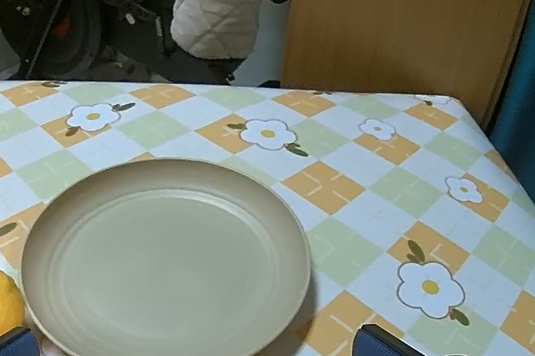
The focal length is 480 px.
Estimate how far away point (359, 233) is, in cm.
36.9
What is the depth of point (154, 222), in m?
0.36
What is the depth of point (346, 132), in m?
0.47
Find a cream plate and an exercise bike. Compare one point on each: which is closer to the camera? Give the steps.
Cream plate: pixel (158, 267), depth ≈ 33.5 cm
Exercise bike: pixel (72, 2), depth ≈ 118.6 cm
Comparison: 33.5 < 118.6
Answer: cream plate
